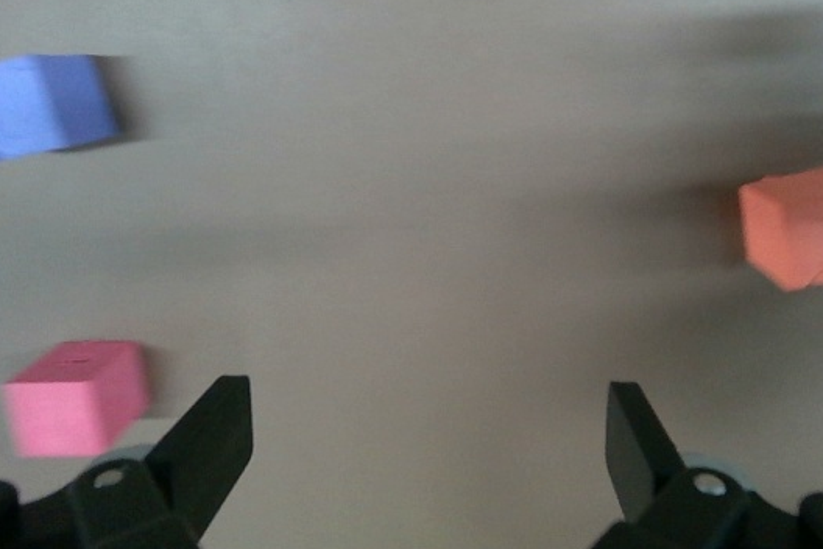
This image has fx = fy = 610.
- Turn this picture through a half turn: is the purple-blue cube at (39, 106) then on the left or right of it?
- right
- Sorting the pinkish-red cube at (75, 395) and the purple-blue cube at (39, 106) by pixel row counted from the top, largest first, which ends up first in the list: the pinkish-red cube at (75, 395) or the purple-blue cube at (39, 106)?
- the pinkish-red cube
- Approaching the purple-blue cube at (39, 106) to sweep it apart from the orange block at (811, 228): come at it from the left or right, in camera terms?
- right
- In a copy of this image mirrored left-to-right, is the pinkish-red cube at (75, 395) to the left or right of the orange block at (811, 228)?
- right
